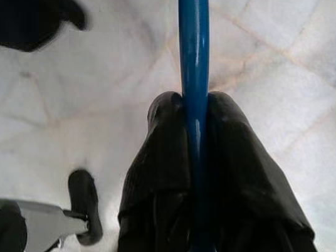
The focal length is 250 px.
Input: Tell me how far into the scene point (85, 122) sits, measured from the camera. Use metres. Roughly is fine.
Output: 0.65 metres
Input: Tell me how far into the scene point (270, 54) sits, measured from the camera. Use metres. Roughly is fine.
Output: 0.62 metres
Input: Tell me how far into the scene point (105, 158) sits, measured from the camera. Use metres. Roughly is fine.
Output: 0.65 metres
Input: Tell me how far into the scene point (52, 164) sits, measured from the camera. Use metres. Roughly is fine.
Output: 0.66 metres
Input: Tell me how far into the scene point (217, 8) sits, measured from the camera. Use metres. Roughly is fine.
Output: 0.62 metres
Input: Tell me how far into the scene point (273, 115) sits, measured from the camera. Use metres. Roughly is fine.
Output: 0.63 metres
